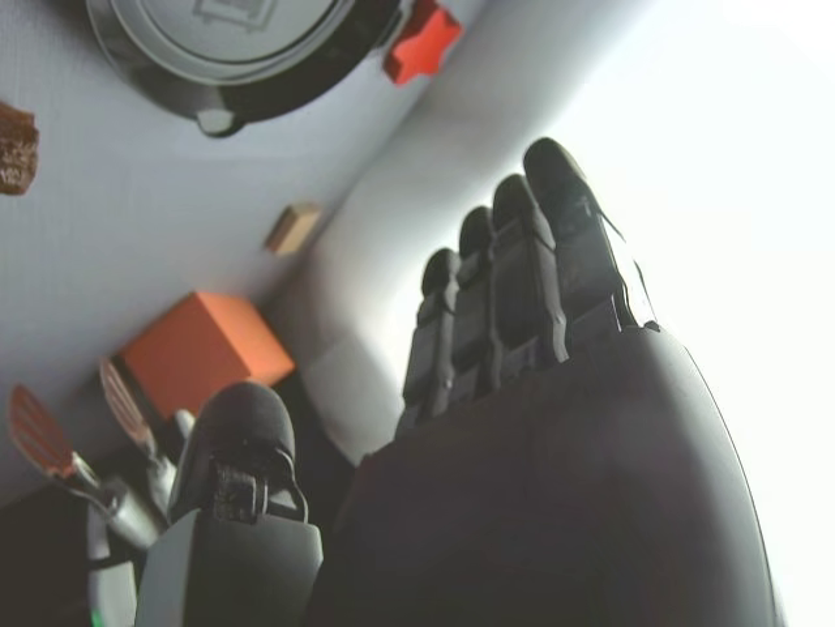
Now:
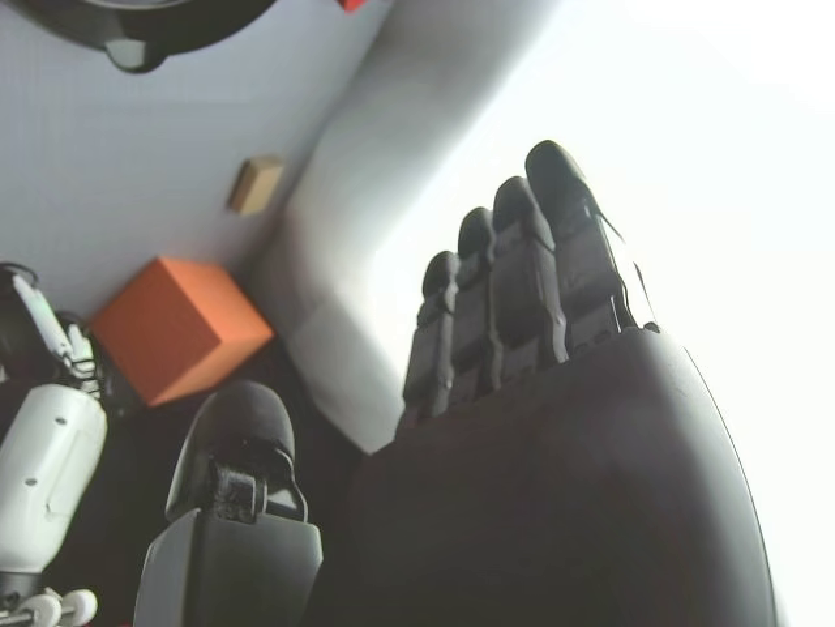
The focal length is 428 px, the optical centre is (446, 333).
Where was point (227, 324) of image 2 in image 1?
[252, 352]
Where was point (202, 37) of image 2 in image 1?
[277, 108]
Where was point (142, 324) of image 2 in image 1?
[175, 354]
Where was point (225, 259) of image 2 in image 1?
[254, 295]
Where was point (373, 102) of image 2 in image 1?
[406, 159]
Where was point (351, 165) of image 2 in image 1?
[381, 213]
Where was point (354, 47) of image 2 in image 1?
[394, 112]
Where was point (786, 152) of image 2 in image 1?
[783, 222]
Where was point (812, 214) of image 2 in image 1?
[806, 279]
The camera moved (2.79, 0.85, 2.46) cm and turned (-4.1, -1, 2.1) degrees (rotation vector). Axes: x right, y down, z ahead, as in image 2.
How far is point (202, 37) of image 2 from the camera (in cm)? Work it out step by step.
In image 1: (277, 108)
Lens distortion: small
Without the rotation = (277, 108) rotated by (4.1, 1, -2.1) degrees = (270, 76)
Shift in x = 270 - 202 = 68 px
Pixels from centre = 270 - 446 = -176 px
Depth = (focal length * move right - pixels from centre * move ahead) / shift = (428 * 2.79 - (-176) * 2.46) / 68 = (1194.12 - (-432.96)) / 68 = 1627.08 / 68 = 23.9 cm
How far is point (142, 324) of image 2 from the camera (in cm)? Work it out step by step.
In image 1: (175, 354)
Lens distortion: small
Without the rotation = (175, 354) rotated by (4.1, 1, -2.1) degrees = (186, 333)
Shift in x = 186 - 142 = 44 px
Pixels from centre = 186 - 446 = -260 px
Depth = (focal length * move right - pixels from centre * move ahead) / shift = (428 * 2.79 - (-260) * 2.46) / 44 = (1194.12 - (-639.6)) / 44 = 1833.72 / 44 = 41.7 cm
